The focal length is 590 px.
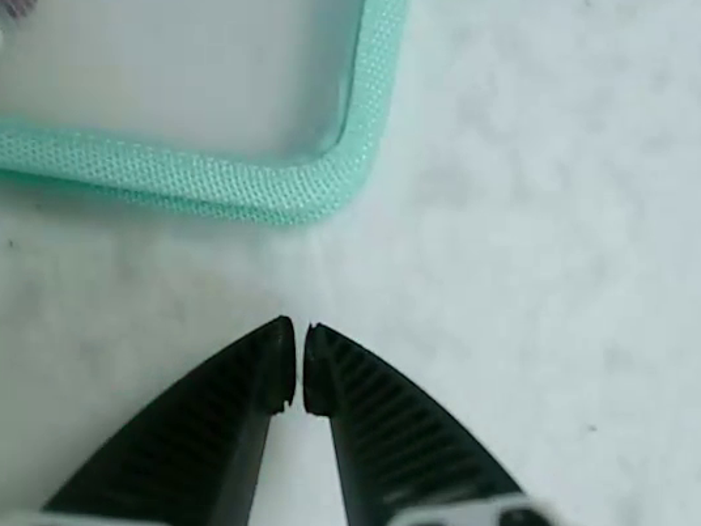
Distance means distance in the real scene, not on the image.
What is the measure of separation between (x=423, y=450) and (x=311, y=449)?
1.86 inches

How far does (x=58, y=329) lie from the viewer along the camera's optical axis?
0.133m

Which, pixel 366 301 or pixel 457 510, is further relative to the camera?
pixel 366 301

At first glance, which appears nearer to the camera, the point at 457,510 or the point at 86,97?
the point at 457,510

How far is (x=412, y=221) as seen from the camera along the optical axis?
0.471 ft

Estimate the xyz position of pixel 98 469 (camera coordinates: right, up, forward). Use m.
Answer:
(-0.038, -0.031, 0.089)

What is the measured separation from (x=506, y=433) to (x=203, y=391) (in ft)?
0.241

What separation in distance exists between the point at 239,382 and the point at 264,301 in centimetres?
3.0

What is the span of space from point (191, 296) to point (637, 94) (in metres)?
0.123

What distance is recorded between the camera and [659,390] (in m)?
0.145

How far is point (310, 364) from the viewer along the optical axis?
123 mm

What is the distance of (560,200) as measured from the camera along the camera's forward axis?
148 mm

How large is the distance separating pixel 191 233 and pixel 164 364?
3.1cm

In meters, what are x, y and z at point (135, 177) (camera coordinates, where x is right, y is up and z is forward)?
(-0.047, 0.019, 0.129)

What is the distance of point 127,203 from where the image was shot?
0.139 m

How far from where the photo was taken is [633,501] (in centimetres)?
14.1

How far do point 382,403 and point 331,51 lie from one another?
0.090 metres

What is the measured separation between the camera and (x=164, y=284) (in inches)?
5.40

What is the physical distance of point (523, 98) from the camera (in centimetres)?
15.1

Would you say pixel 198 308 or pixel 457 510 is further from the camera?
pixel 198 308

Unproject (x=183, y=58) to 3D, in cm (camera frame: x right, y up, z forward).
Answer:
(-4.1, 5.0, 14.6)
